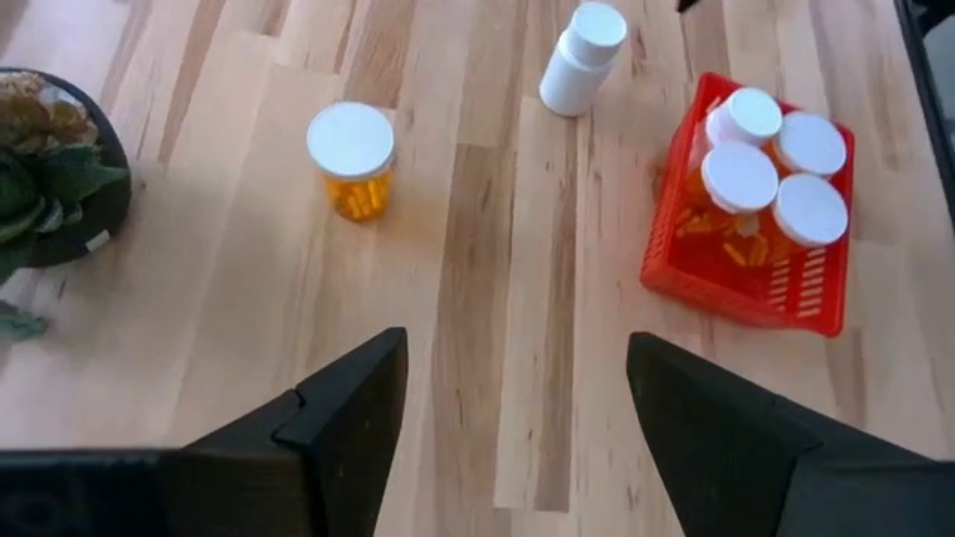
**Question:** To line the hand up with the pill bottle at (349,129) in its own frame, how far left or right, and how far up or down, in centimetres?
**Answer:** Left 8.0 cm, up 4.0 cm.

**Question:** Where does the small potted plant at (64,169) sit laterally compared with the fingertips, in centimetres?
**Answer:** Left 19.7 cm.

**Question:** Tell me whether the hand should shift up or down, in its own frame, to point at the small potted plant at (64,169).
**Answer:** Up.

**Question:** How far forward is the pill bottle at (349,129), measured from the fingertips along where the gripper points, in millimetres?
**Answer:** 168 mm.

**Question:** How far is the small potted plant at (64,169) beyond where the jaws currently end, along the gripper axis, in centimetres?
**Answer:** 12.0 cm.

